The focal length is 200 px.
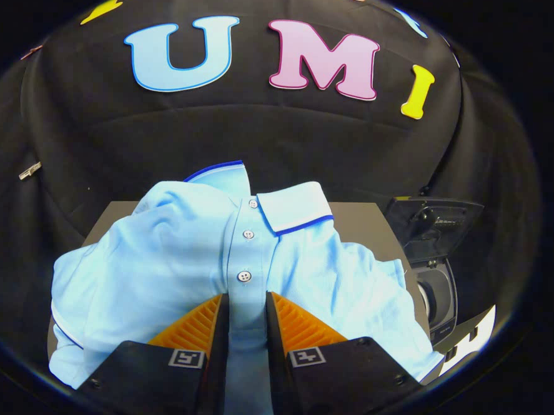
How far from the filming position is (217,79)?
459 mm

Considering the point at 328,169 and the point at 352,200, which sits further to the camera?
the point at 352,200

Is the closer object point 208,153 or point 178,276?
point 178,276

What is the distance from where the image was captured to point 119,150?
0.52 m

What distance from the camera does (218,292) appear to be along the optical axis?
0.13 m

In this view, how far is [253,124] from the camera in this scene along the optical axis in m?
0.59

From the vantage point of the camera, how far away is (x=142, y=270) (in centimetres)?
12.8

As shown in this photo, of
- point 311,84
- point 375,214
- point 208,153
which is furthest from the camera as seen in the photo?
point 208,153

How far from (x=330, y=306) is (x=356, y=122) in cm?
71.1

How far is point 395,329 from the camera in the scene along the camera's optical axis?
0.359ft

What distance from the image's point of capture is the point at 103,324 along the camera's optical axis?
3.22 inches

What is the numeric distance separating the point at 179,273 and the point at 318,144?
67.0 cm

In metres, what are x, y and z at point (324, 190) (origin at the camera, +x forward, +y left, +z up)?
(0.840, -0.200, 0.084)

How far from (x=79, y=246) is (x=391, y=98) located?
1.50 meters

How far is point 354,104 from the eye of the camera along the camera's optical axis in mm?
583

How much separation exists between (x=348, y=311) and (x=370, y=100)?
2.431 ft

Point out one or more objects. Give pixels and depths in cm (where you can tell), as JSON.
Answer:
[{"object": "wall", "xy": [93, 138], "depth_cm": 44.1}, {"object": "washing machine", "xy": [433, 257]}, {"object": "grey table", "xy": [365, 219], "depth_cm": 24.7}, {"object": "smoother collar", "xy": [294, 210], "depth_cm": 18.2}, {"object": "light-blue polo shirt", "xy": [168, 263], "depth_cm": 13.8}]

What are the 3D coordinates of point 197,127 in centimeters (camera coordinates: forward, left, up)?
(55.3, 23.5, 28.8)
